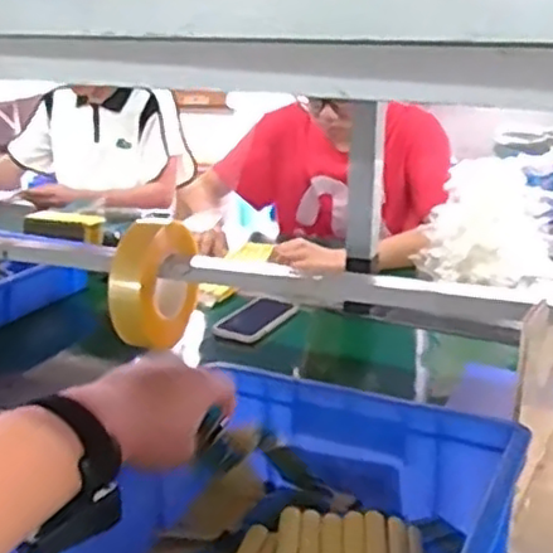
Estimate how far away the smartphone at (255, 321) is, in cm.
120.1
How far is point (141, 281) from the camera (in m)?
0.860
